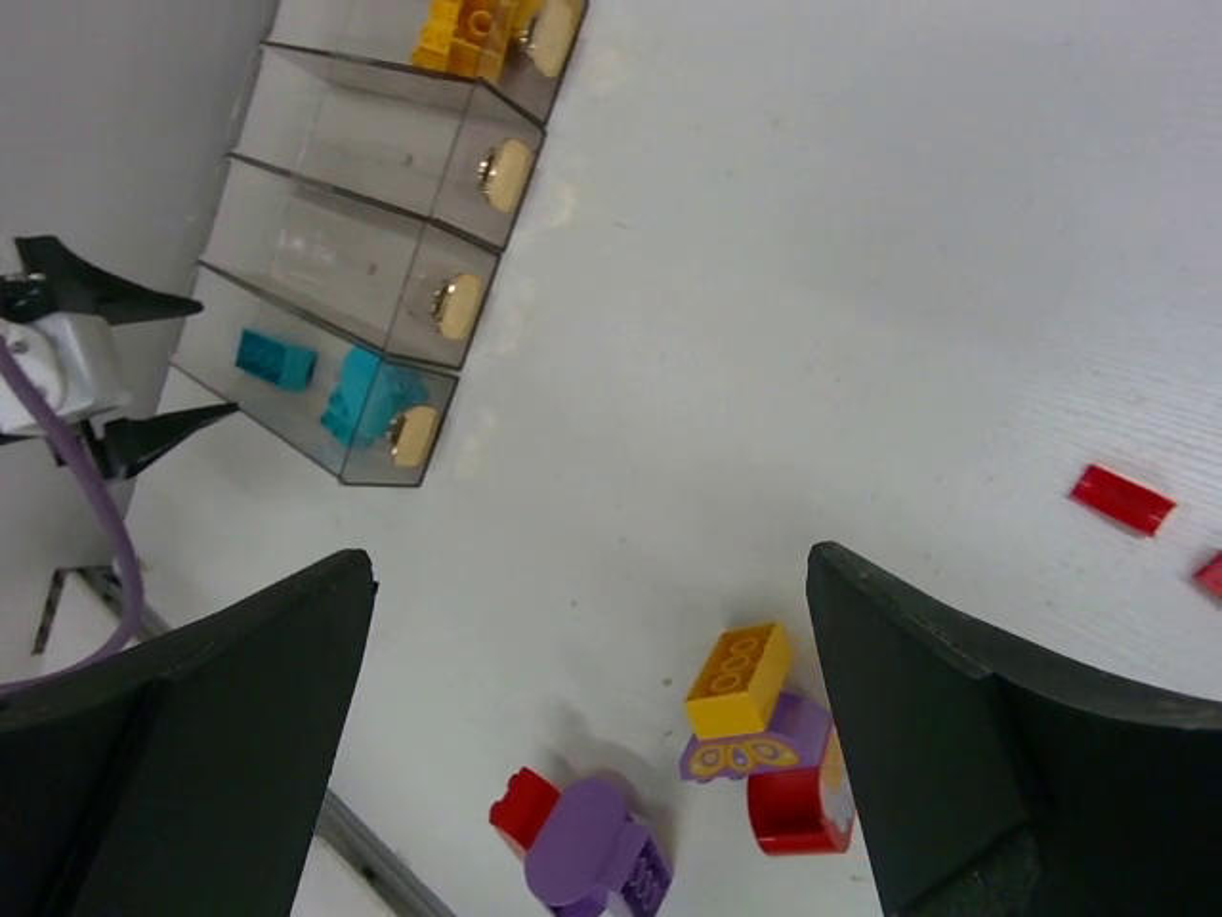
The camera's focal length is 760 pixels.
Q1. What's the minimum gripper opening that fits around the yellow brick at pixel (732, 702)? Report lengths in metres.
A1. Measured across, the yellow brick at pixel (732, 702) comes to 0.036 m.

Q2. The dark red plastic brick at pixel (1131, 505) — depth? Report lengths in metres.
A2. The picture puts the dark red plastic brick at pixel (1131, 505) at a depth of 0.290 m.

